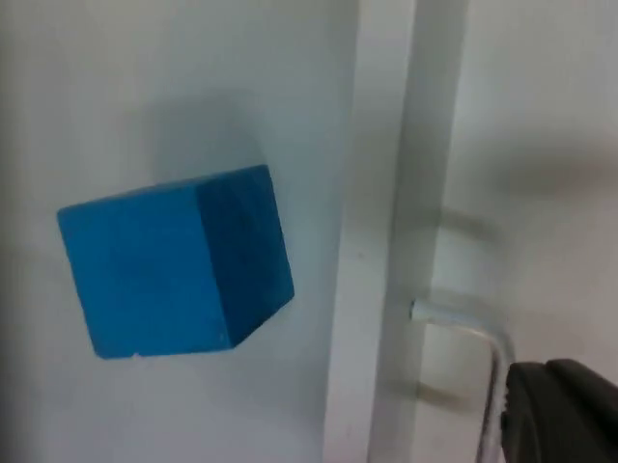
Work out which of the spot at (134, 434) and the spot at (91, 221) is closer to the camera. the spot at (91, 221)
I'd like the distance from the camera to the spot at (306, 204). about 21.6 cm
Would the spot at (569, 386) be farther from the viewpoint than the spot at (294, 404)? nope
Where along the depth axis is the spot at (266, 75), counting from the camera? about 21.6 cm
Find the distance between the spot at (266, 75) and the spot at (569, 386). about 15.3 cm
